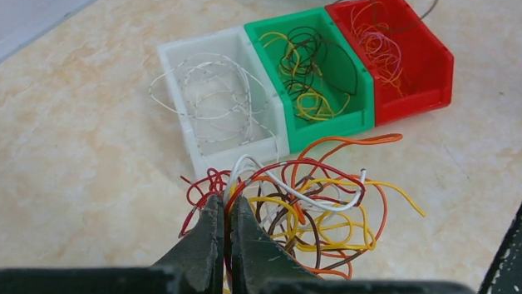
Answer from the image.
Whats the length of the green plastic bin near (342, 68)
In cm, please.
Around 17.9 cm long.
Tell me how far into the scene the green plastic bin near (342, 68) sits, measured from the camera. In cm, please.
Close to 47.8 cm.
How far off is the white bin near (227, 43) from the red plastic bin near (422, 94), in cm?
26.8 cm
